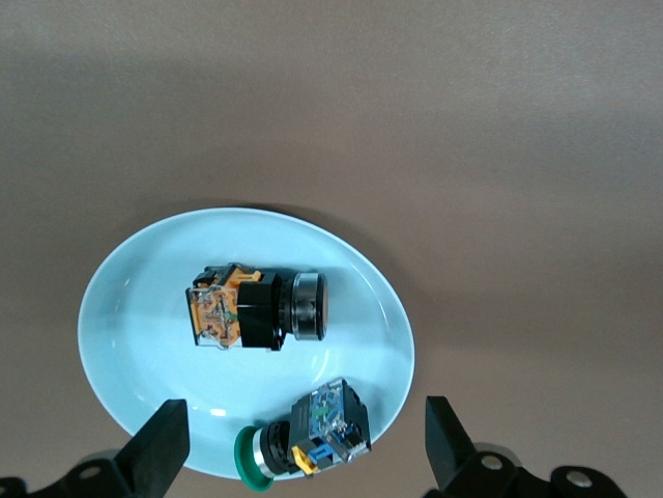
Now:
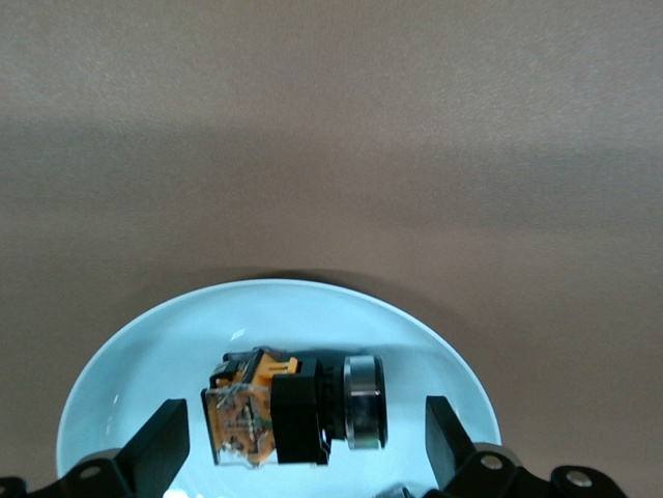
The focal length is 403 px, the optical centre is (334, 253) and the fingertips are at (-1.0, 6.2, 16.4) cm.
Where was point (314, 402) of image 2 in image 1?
[270, 303]
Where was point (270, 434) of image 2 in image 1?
[237, 324]
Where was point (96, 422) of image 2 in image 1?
[107, 313]
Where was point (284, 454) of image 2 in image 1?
[247, 340]
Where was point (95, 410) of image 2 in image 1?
[106, 303]
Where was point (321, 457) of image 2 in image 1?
[274, 344]
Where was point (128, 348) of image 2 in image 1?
[130, 256]
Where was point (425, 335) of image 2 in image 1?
[359, 260]
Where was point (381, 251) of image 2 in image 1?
[331, 193]
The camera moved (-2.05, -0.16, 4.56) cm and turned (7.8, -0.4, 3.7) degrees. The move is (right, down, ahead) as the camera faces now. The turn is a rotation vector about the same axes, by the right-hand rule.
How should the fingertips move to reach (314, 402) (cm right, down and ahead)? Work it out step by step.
In image 1: (270, 303)
Lens distortion: small
With the camera's turn undone = (270, 303) rotated by (-7.8, 0.4, -3.7) degrees = (276, 364)
Shift in x = 276 - 314 = -38 px
Pixels from centre = 276 - 334 = -58 px
Depth = (focal length * move right - pixels from centre * move ahead) / shift = (403 * (-2.05) - (-58) * 4.56) / (-38) = (-826.15 - (-264.48)) / (-38) = -561.67 / (-38) = 14.8 cm
Right of the camera = (x - centre x) * depth / focal length = (314 - 334) * 14.8 / 403 = -0.7 cm
Down from the camera = (y - centre y) * depth / focal length = (402 - 253) * 14.8 / 403 = 5.5 cm
From the fingertips = (right, down, depth) - fingertips = (-0.7, 5.5, 14.8) - (-1.0, 6.2, 16.4) = (0.3, -0.7, -1.6) cm
Would closing now pinch that exact spot? yes
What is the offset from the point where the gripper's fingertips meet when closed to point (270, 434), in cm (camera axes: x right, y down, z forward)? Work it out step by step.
In image 1: (237, 324)
Lens distortion: small
With the camera's turn undone = (237, 324) rotated by (-7.8, 0.4, -3.7) degrees = (243, 388)
Shift in y = 388 - 434 = -46 px
Pixels from centre = 388 - 253 = 135 px
Depth = (focal length * move down - pixels from centre * move ahead) / shift = (403 * (-0.16) - 135 * 4.56) / (-46) = (-64.48 - 615.6) / (-46) = -680.08 / (-46) = 14.8 cm
Right of the camera = (x - centre x) * depth / focal length = (270 - 334) * 14.8 / 403 = -2.4 cm
Down from the camera = (y - centre y) * depth / focal length = (434 - 253) * 14.8 / 403 = 6.6 cm
From the fingertips = (right, down, depth) - fingertips = (-2.4, 6.6, 14.8) - (-1.0, 6.2, 16.4) = (-1.4, 0.4, -1.6) cm
Would closing now pinch that exact spot? yes
